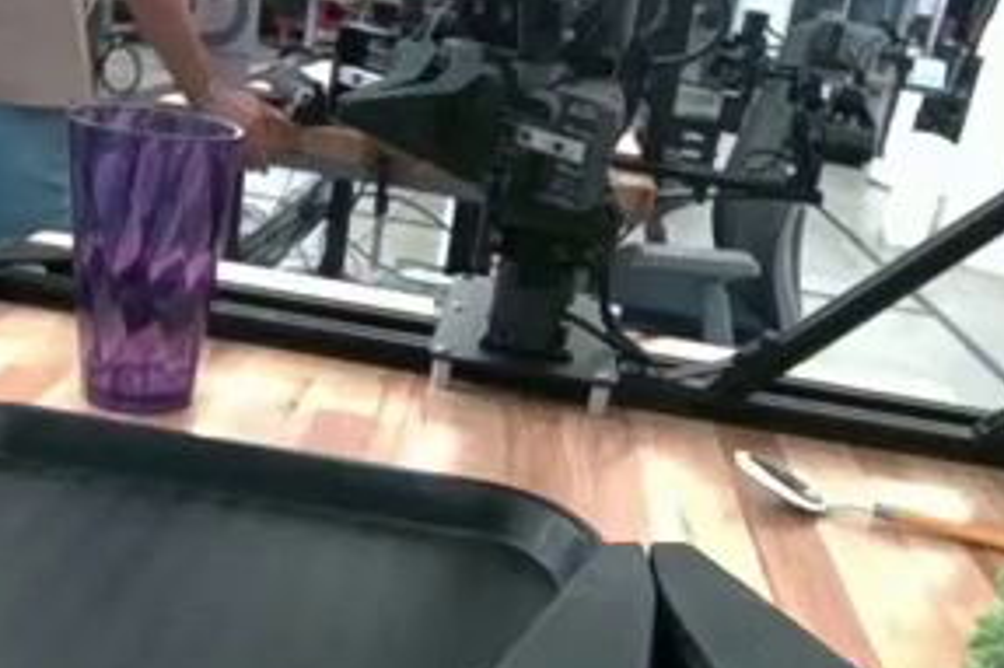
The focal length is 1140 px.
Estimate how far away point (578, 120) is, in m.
0.594
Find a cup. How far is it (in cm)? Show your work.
Pixel: (152, 152)
Opposite edges: (75, 257), (215, 257)
Size in pixels = 215 − 75 = 140 px
True size ≈ 7.3 cm
Depth = focal length × true size ÷ size in pixels = 1140 × 7.3 ÷ 140 = 59.4 cm
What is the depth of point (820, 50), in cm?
189.4
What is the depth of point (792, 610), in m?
0.552
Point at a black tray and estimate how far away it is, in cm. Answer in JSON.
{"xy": [36, 617], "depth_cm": 43.5}
